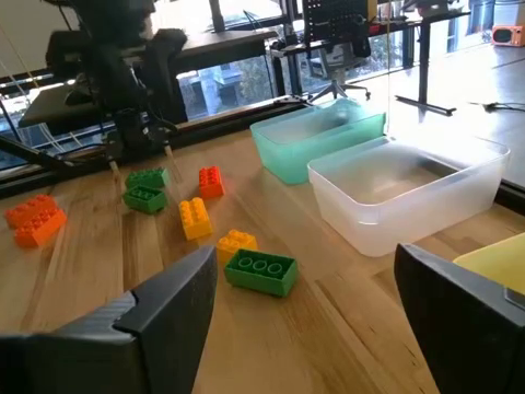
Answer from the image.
The width of the green brick at [263, 273] is 3.5 centimeters.
The distance between the lens and the teal bin at [311, 142] is 49.0 centimeters.
The object referred to as the green brick at [263, 273] is roughly 6.7 centimeters long.
